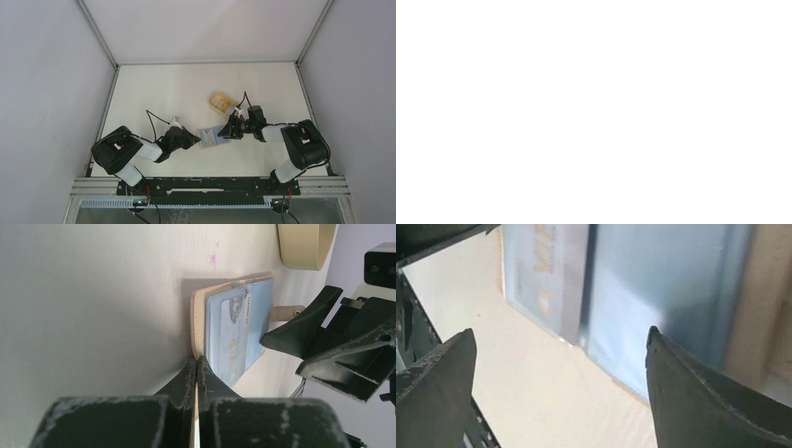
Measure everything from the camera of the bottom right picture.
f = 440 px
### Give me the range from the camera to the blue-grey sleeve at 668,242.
Around 140 mm.

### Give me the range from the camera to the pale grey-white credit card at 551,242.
Around 182 mm.

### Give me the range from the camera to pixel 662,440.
Around 131 mm.

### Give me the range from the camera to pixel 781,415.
Around 84 mm.

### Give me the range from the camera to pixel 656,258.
Around 146 mm.

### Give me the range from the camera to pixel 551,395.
Around 244 mm.

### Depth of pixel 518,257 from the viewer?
Around 206 mm.

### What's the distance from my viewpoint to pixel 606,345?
Around 178 mm.

